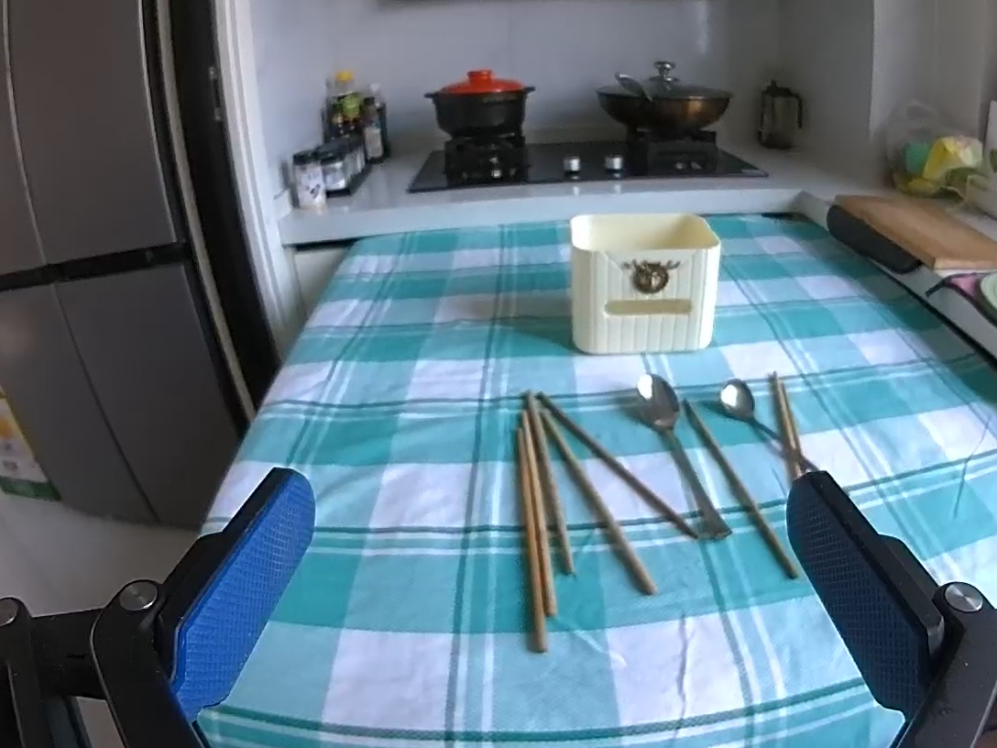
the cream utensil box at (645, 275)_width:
15.8 cm
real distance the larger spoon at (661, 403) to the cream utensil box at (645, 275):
14.1 cm
